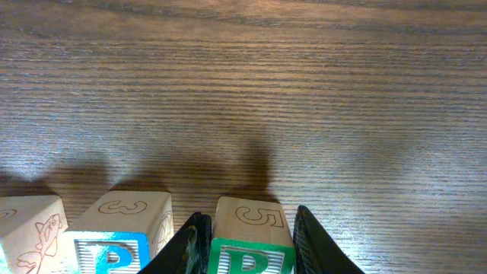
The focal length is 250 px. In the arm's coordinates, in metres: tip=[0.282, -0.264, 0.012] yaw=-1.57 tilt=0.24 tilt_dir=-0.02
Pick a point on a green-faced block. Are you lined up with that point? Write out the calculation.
Green-faced block: pixel (253, 247)
Where the gripper would land: (241, 225)
Gap right in the picture ≈ 0.004 m
Gap up in the picture ≈ 0.002 m
Picture right, in the arm's axes = (cos(yaw), sin(yaw)) = (cos(-1.57), sin(-1.57)) = (0.001, -1.000)
Picture up, in the arm's axes = (-sin(yaw), cos(yaw)) = (1.000, 0.001)
Move = gap right × picture right + gap up × picture up = 0.004 × (0.001, -1.000) + 0.002 × (1.000, 0.001) = (0.002, -0.004) m
Target = tip + move = (0.282, -0.264) + (0.002, -0.004) = (0.284, -0.268) m
Length of the move = √(0.002² + (-0.004)²) = 0.004 m
Lined up (within 0.02 m)? 0.004 < 0.02, so yes
